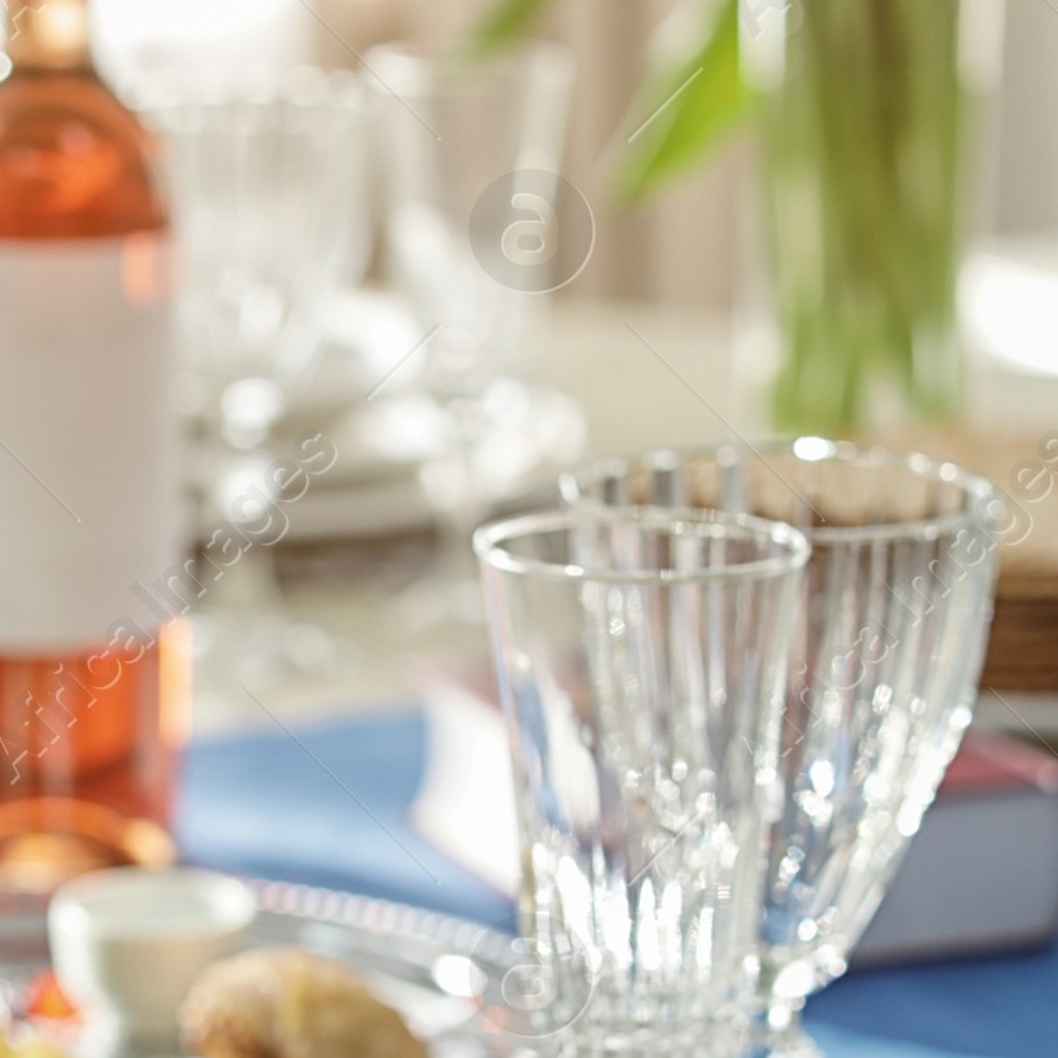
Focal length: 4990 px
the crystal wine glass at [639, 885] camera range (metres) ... 1.00
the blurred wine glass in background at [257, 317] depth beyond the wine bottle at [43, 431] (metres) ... 0.28
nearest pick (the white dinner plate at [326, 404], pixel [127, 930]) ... pixel [127, 930]
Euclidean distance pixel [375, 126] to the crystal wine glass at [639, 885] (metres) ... 0.59
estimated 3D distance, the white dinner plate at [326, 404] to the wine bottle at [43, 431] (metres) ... 0.54
